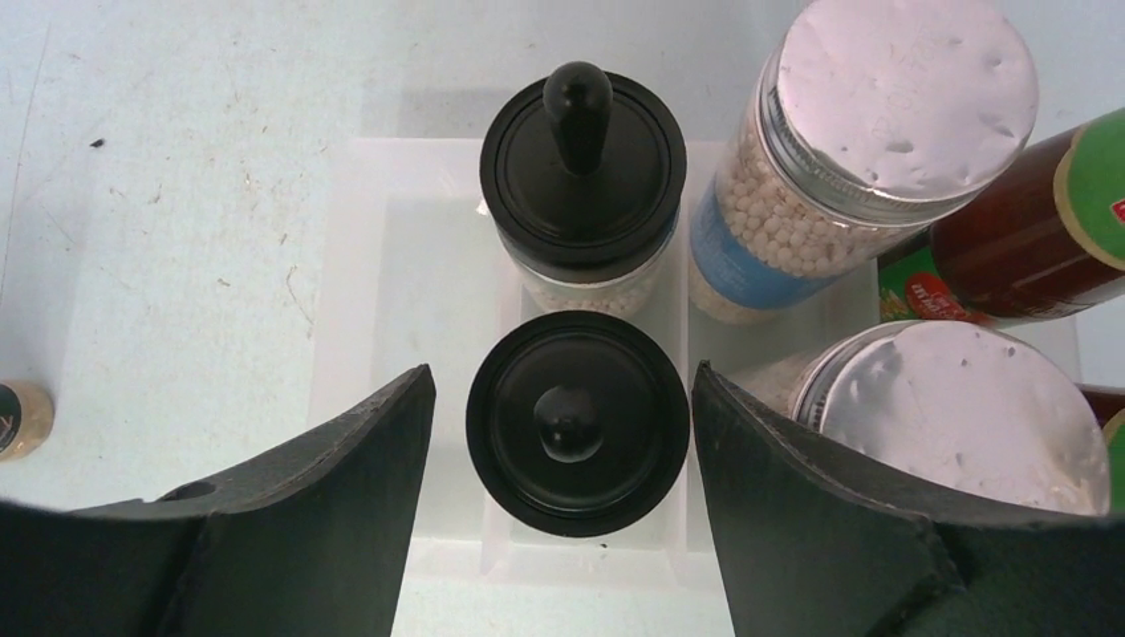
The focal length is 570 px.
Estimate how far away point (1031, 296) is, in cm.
16.5
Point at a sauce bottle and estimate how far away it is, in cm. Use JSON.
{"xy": [1018, 262], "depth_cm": 16.0}
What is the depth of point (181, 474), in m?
0.274
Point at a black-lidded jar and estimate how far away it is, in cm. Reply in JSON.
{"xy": [576, 414], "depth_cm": 13.9}
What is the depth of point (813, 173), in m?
0.127
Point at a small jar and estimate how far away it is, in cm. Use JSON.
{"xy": [584, 153], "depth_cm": 15.3}
